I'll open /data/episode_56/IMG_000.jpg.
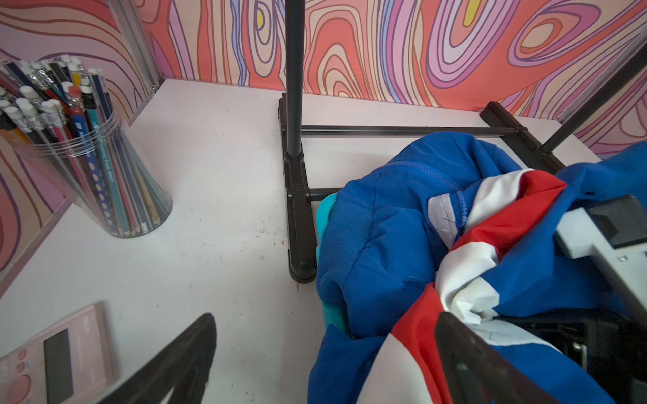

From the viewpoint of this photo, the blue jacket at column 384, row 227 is 194 millimetres away.
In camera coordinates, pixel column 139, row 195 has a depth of 278 millimetres.
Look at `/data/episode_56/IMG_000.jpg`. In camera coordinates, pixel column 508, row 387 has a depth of 59 millimetres.
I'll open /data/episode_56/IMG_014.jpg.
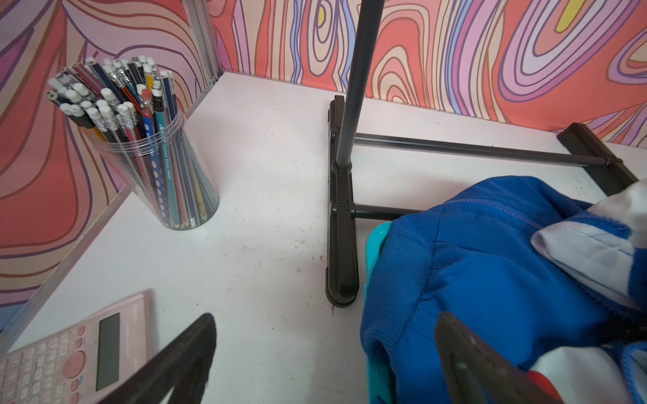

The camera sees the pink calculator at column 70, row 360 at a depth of 220 millimetres.
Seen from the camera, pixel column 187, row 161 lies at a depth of 263 millimetres.
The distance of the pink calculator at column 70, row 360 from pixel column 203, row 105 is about 417 millimetres.
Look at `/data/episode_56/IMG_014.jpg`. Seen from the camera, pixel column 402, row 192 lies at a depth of 400 millimetres.
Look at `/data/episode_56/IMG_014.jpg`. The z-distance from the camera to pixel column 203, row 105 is 474 millimetres.
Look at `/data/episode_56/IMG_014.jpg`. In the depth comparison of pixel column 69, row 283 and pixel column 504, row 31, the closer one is pixel column 69, row 283.
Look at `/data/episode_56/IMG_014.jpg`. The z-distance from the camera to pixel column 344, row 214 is 318 millimetres.
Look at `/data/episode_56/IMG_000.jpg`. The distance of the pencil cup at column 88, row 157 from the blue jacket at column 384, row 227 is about 285 millimetres.
